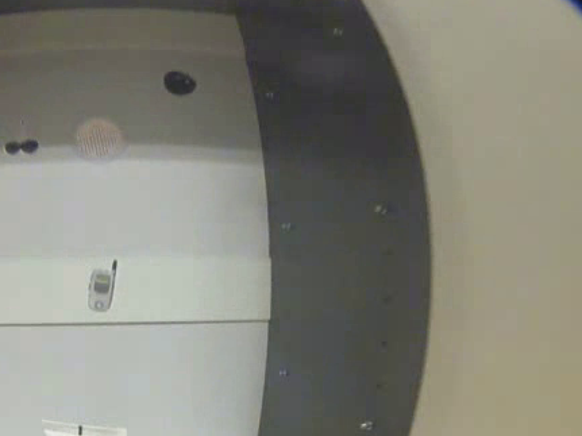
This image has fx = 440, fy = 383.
camera depth of the point at (236, 281) = 20 inches
the small silvery fitting at (100, 288) distance from viewpoint = 18 inches
proximity winner the point at (293, 282) vs the point at (207, 20) = the point at (293, 282)
depth reading for the point at (74, 262) = 18 inches
the point at (286, 431)–the point at (42, 361) distance = 12 inches
